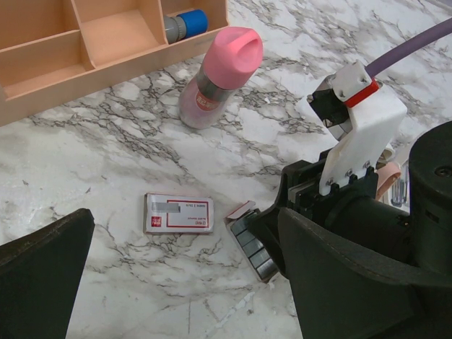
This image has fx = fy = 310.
Query: how far in front of the tool tip is the pink-capped bottle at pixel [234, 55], along the approach
Report lengths in cm. Number only.
Result: 13.8
Query: In this wrist-cam shot, is the pink-capped bottle on the left or the right side of the fingers?
Result: right
